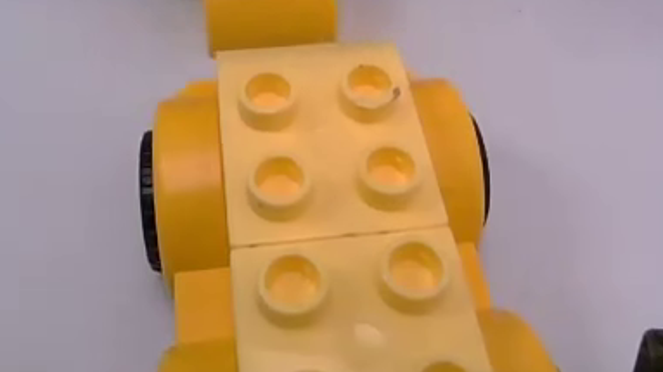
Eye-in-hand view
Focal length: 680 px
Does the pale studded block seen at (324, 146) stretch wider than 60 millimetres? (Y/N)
N

